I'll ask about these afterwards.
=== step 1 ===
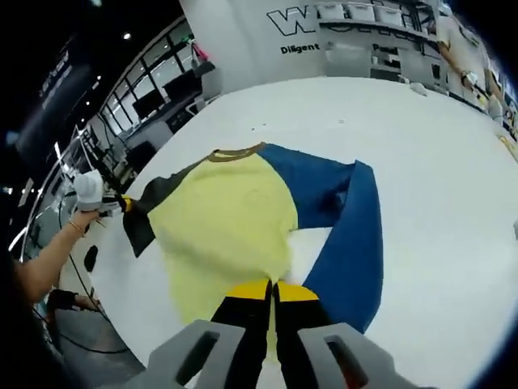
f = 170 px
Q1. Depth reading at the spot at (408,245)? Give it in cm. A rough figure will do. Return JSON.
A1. {"answer_cm": 15}

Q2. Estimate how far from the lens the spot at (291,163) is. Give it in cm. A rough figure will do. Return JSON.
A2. {"answer_cm": 29}

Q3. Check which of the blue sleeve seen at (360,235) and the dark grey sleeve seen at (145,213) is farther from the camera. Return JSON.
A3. {"answer": "dark grey sleeve"}

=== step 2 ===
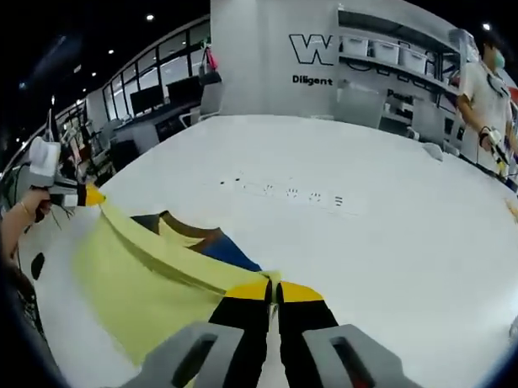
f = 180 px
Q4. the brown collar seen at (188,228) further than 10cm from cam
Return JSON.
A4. {"answer": true}

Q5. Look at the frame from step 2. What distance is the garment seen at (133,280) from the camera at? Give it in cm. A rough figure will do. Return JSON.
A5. {"answer_cm": 17}

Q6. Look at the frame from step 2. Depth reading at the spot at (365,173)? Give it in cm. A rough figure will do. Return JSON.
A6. {"answer_cm": 35}

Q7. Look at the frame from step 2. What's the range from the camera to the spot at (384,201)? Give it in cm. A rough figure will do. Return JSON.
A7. {"answer_cm": 27}

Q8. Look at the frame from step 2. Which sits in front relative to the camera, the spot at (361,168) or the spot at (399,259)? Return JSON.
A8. {"answer": "spot at (399,259)"}

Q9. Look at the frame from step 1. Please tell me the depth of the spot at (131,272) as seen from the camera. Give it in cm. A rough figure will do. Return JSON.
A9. {"answer_cm": 24}

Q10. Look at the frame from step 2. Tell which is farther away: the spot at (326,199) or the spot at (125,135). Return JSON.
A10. {"answer": "spot at (125,135)"}

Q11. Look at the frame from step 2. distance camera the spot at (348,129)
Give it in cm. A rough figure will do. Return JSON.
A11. {"answer_cm": 62}

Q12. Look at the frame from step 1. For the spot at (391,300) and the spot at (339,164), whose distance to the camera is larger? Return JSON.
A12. {"answer": "spot at (339,164)"}

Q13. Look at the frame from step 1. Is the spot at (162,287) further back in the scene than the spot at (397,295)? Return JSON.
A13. {"answer": true}

